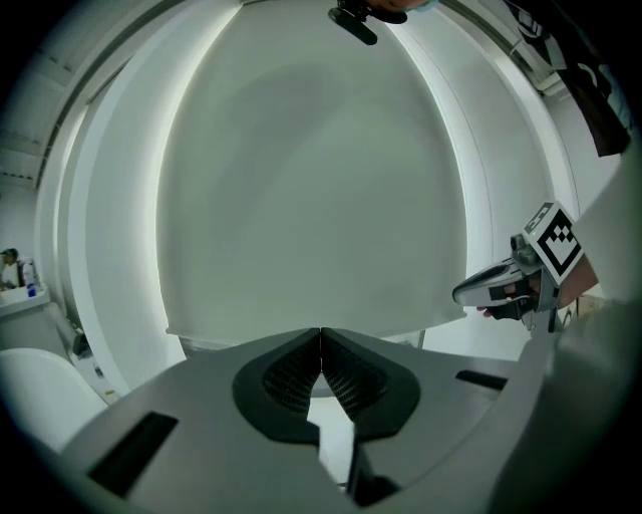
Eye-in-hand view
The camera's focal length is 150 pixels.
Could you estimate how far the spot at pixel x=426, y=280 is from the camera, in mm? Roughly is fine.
294 mm.
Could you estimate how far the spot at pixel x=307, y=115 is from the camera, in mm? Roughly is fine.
250 mm.
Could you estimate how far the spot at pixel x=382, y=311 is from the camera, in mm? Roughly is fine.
300 mm.
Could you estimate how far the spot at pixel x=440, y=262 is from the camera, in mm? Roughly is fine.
291 mm.
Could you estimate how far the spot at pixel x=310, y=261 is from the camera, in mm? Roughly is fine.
280 mm.
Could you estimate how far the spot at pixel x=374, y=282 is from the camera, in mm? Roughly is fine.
290 mm.
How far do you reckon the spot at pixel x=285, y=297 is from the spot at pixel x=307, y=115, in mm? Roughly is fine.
380 mm.
